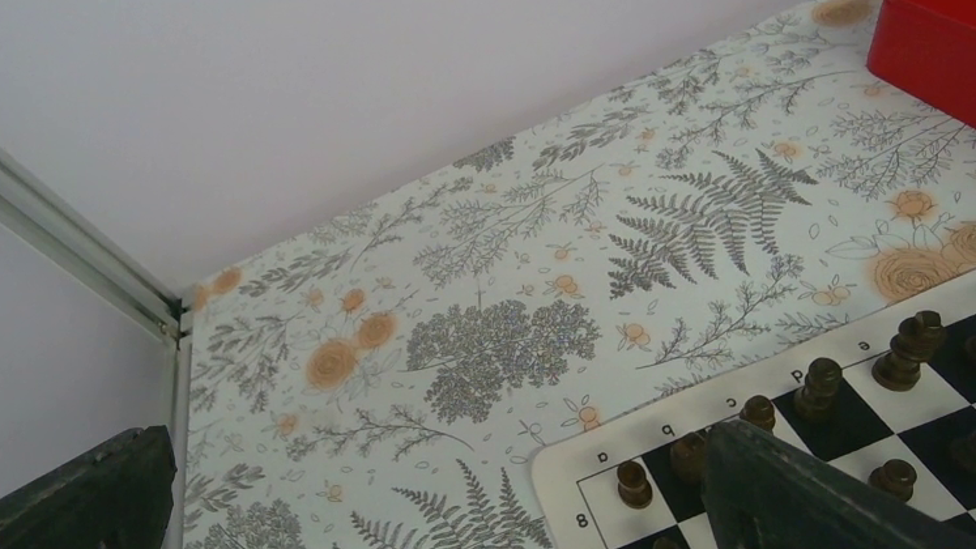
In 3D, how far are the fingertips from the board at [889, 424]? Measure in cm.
28.9
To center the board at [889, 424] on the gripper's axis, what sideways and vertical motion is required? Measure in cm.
right: 22.2, then down: 11.9
